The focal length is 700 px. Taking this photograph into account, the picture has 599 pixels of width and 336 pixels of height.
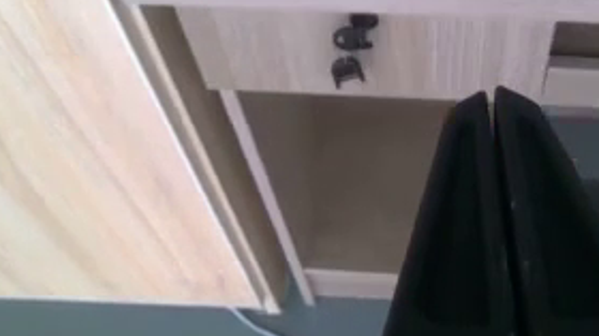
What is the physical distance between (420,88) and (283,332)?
64.7 cm

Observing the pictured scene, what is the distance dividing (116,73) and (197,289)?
1.542 ft

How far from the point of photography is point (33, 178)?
81.7 cm

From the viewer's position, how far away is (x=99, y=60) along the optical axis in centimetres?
61.8

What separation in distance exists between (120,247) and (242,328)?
305 mm

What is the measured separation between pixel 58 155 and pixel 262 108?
207mm

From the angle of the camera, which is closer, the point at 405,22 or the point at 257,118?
the point at 405,22

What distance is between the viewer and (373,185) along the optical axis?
1.105 m

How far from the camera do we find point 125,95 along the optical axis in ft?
2.150

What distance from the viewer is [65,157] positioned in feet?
2.511

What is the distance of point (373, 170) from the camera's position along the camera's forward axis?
1119mm

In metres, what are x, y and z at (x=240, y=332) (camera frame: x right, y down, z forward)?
(-0.087, 0.261, 1.161)

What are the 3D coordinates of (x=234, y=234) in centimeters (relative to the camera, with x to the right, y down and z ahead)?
(-7.5, 8.1, 89.1)

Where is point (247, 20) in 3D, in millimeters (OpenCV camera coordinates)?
(-39, -115, 566)

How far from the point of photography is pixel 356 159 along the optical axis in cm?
113.1

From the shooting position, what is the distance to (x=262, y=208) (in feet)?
3.071

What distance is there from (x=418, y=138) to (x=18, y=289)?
0.638 metres

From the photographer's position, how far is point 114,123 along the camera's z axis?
696 millimetres

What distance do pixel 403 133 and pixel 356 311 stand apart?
0.972ft
